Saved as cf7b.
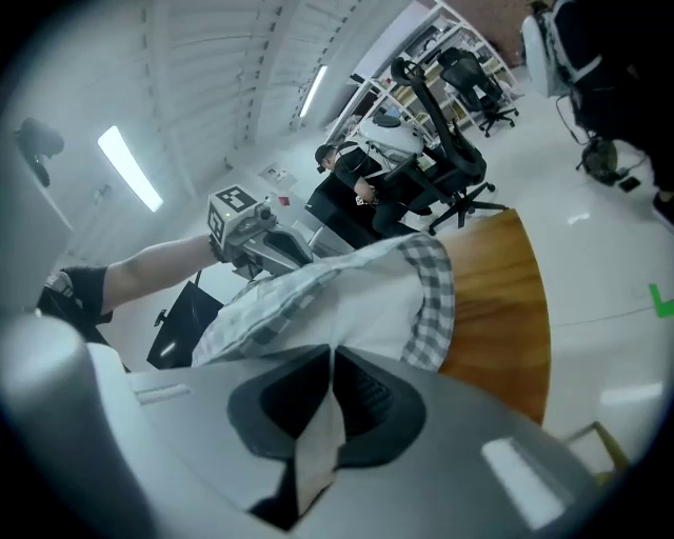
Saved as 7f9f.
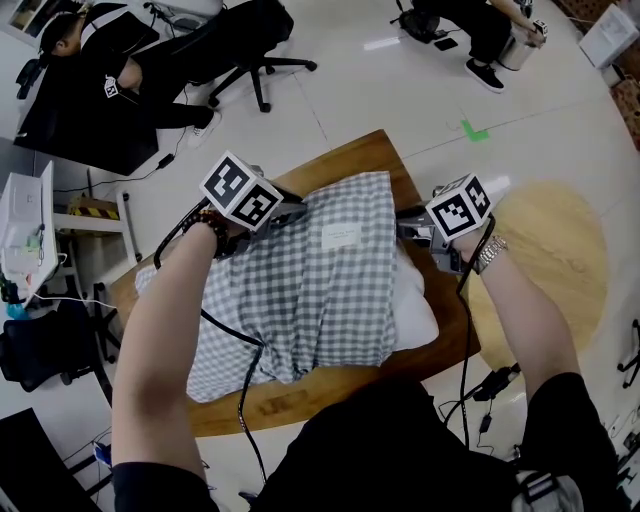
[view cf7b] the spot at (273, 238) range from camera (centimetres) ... 27.7
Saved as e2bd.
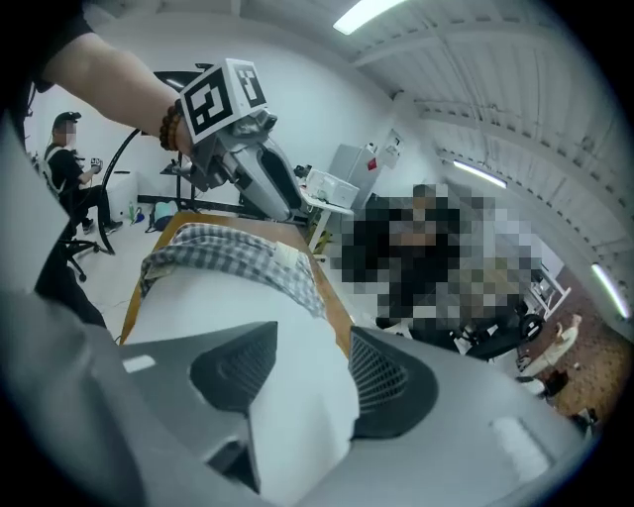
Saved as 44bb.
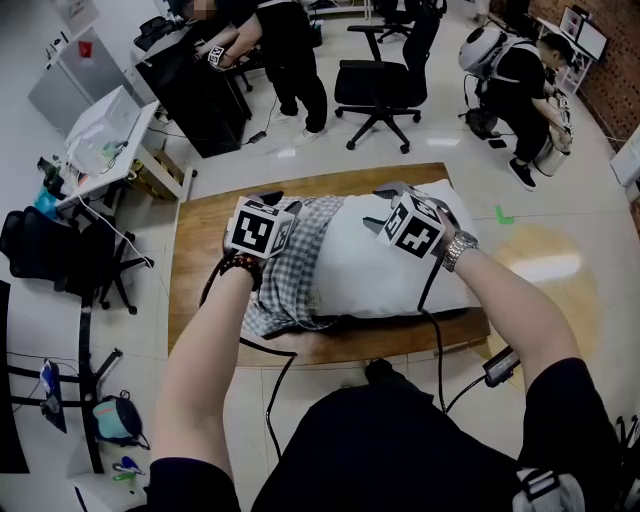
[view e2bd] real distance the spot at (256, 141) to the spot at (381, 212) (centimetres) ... 157.0
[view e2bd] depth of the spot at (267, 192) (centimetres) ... 16.6
